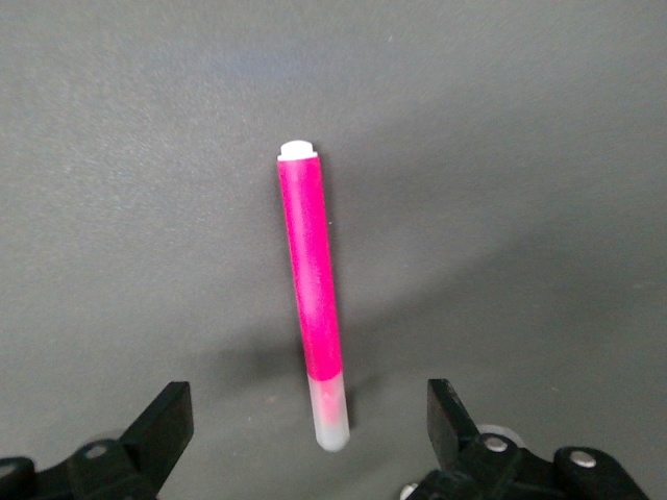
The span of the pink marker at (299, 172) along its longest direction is 14 centimetres.
